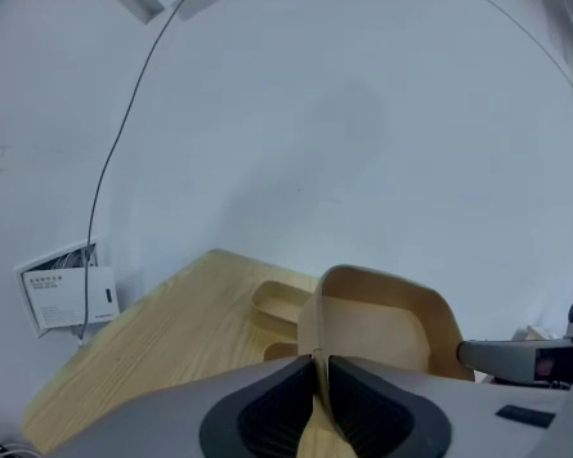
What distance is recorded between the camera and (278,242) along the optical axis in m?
0.581

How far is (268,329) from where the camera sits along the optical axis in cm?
32.2

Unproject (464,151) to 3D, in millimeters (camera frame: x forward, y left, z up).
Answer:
(442, -534, 270)

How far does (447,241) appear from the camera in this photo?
49.6 cm

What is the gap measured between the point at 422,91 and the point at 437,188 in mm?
301

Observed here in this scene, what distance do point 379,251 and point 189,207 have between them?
1.969ft

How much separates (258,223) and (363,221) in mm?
308

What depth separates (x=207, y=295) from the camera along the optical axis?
38.6 cm

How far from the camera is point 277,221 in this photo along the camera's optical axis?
571 millimetres

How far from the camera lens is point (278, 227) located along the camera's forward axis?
57.3 cm

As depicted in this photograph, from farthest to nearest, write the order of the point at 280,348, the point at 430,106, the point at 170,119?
the point at 170,119, the point at 430,106, the point at 280,348

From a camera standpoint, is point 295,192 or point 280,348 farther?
point 295,192

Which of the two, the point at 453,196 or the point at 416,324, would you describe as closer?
the point at 416,324

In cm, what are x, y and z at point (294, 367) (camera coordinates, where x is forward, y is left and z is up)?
(8.4, -0.2, -7.0)

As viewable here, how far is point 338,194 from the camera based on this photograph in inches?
20.94

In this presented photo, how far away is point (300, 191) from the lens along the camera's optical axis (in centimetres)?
54.7

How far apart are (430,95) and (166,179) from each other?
0.845m

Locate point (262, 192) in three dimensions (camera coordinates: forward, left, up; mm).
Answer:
(563, 70, 105)

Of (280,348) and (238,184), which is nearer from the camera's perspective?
(280,348)

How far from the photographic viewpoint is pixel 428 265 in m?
0.519

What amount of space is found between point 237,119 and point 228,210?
0.868 feet

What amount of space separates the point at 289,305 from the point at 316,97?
1.800 ft

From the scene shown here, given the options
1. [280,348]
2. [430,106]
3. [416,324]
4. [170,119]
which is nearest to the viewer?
[416,324]
